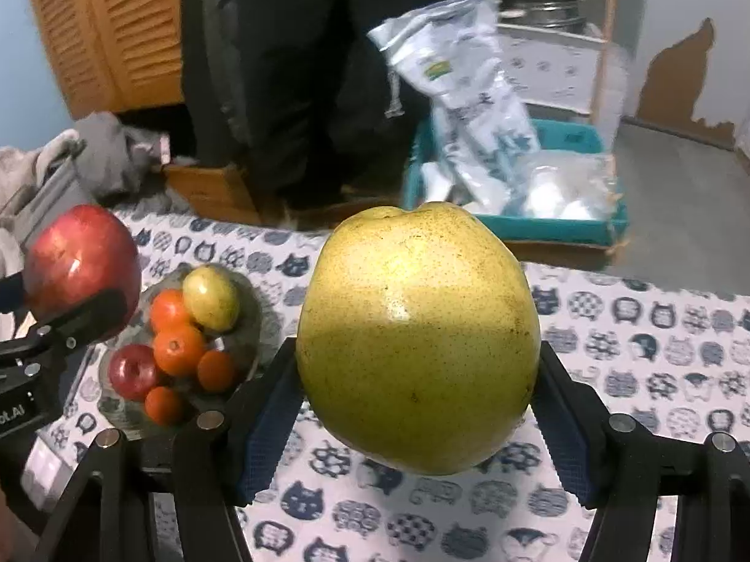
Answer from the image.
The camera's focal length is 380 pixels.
### How wide is the pear where the fingers would close on it? [inches]
2.4

### Give the 3D distance separating the pear at x=418, y=338 and the table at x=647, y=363. [inches]
15.8

### From the camera, how far is the pear? [inches]
3.1

### Measure how far the bowl at x=246, y=338 and the small red fruit at x=133, y=372 are from each other. [inches]
5.8

